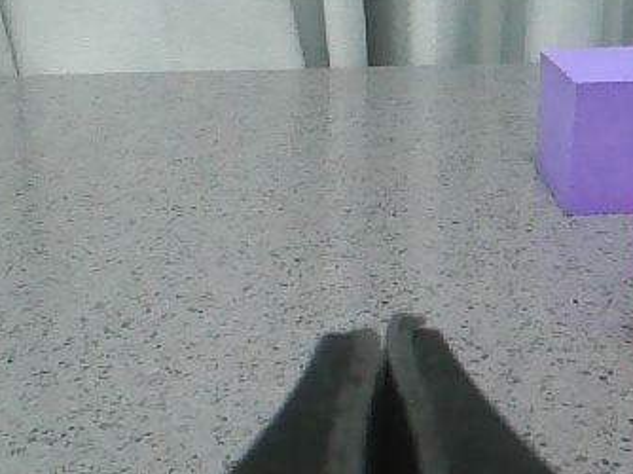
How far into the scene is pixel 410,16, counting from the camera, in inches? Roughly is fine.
About 26in from the camera.
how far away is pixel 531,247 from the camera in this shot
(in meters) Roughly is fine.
Looks like 0.37m.
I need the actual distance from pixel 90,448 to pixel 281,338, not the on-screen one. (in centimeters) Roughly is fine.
Just about 7cm.
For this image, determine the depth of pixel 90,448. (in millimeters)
I'd estimate 269mm.
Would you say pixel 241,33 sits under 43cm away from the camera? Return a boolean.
false
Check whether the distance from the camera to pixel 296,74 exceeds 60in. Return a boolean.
false
